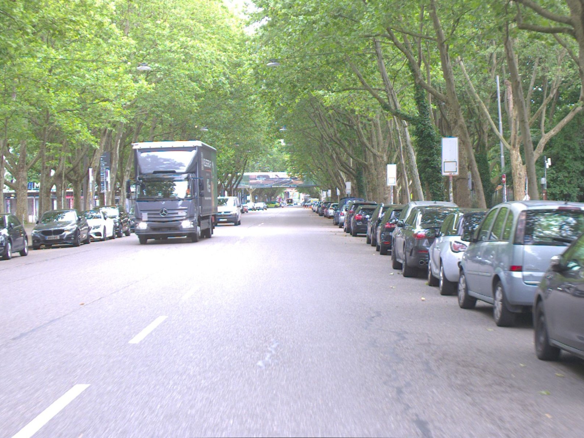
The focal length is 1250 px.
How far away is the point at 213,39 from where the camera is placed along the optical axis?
7664 cm

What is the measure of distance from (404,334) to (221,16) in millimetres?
60422

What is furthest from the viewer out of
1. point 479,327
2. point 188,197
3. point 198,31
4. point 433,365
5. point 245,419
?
point 198,31

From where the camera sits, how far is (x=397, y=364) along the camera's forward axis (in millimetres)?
11793

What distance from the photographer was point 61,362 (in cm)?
1168

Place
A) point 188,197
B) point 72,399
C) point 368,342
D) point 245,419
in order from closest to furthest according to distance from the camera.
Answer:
point 245,419
point 72,399
point 368,342
point 188,197

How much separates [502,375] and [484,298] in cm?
650

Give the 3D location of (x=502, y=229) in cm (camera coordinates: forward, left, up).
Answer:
(1688, -284, -15)

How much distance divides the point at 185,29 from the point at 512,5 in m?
45.0

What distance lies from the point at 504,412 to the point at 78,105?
4942cm

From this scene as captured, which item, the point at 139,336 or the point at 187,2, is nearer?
the point at 139,336

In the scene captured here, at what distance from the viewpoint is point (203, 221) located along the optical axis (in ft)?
154

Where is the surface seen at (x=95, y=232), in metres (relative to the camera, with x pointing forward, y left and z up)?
(47.95, 7.55, -0.50)

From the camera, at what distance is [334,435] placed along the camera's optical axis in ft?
26.4

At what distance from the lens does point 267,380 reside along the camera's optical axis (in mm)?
10601

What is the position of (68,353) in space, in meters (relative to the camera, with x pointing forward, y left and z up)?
(12.52, 2.24, -1.34)

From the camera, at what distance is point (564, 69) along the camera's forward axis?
239 feet

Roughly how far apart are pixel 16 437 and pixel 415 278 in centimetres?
1838

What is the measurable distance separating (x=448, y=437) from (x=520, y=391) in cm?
237

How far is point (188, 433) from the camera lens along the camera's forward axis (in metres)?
8.22

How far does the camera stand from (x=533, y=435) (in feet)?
27.6

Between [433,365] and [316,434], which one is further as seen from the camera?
[433,365]
